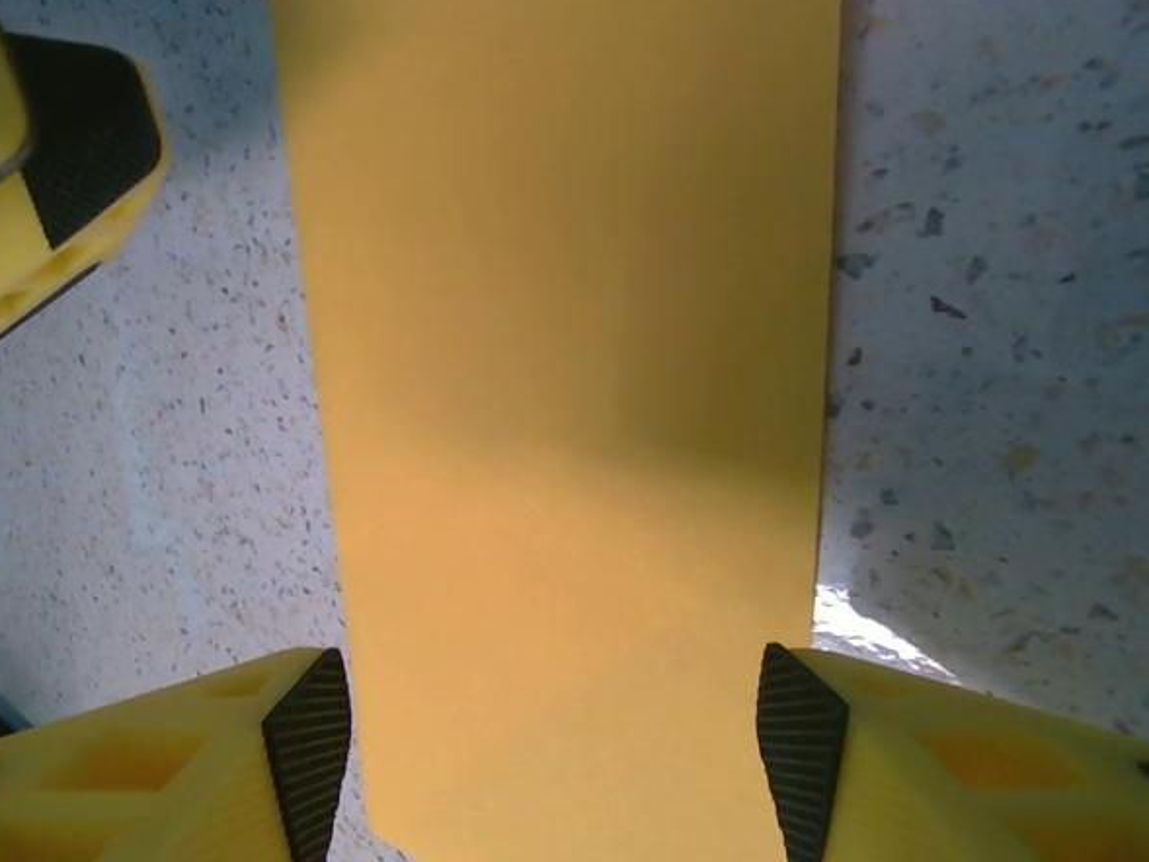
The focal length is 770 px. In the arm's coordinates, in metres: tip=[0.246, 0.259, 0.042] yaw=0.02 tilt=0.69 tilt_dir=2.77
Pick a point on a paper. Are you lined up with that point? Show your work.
Paper: at (560, 131)
Going straight down, the gripper lands at: (685, 585)
Gap right in the image ≈ -0.022 m
Gap up in the image ≈ 0.069 m
Image right, in the arm's axes = (cos(yaw), sin(yaw)) = (cos(0.02), sin(0.02)) = (1.000, 0.020)
Image up, in the arm's axes = (-sin(yaw), cos(yaw)) = (-0.020, 1.000)
Move = gap right · image right + gap up · image up = -0.022 · (1.000, 0.020) + 0.069 · (-0.020, 1.000) = (-0.023, 0.069) m
New position = tip + move = (0.246, 0.259) + (-0.023, 0.069) = (0.223, 0.328) m
Distance to move = √((-0.023)² + 0.069²) = 0.073 m
Lined up (within 0.02 m)? 0.073 ≥ 0.02, so no
